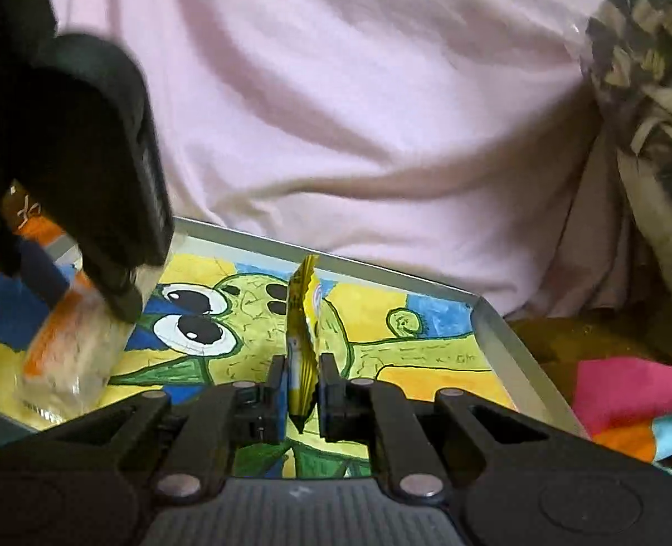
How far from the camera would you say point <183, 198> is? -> 329 mm
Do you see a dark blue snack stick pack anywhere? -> No
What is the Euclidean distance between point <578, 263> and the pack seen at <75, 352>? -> 456 mm
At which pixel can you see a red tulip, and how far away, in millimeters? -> I don't see the red tulip anywhere in the frame.
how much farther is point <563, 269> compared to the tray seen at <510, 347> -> 89 mm
